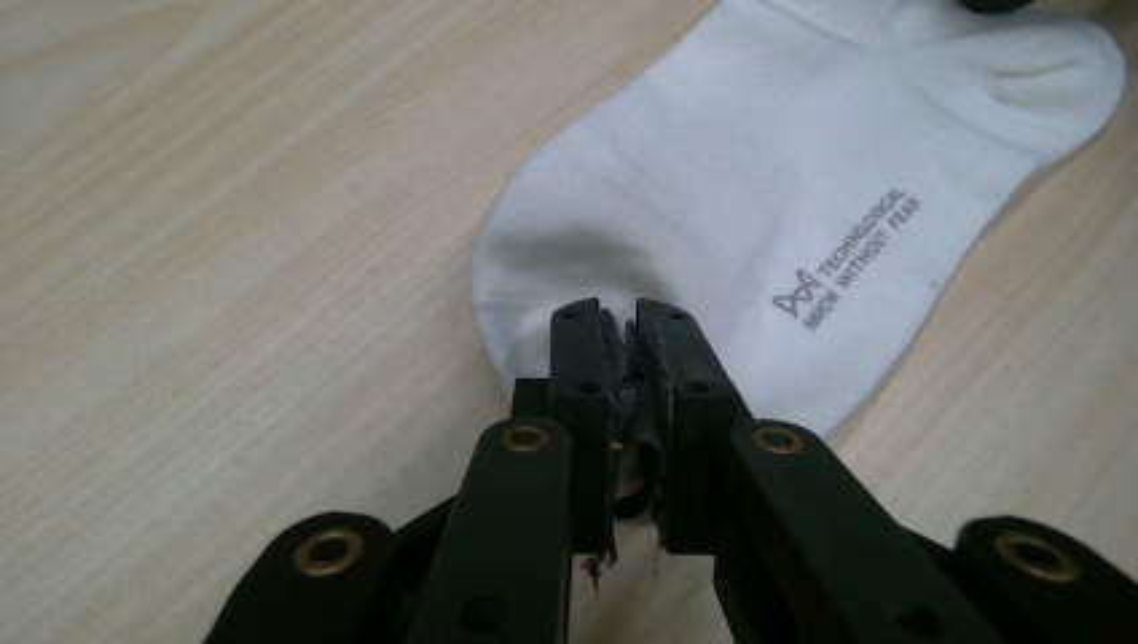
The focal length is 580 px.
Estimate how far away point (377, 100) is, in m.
0.14
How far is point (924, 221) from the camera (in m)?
0.13
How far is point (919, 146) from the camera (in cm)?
14.1
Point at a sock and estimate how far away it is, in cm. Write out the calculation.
Position in the image: (771, 194)
Opposite edges: (647, 71), (925, 312)
Span in the image = sqrt((925 - 647)**2 + (312 - 71)**2) = 368 px
Actual span ~ 8.1 cm
Distance from the camera = focal length * actual span / span in the image = 580 * 8.1 / 368 = 12.8 cm
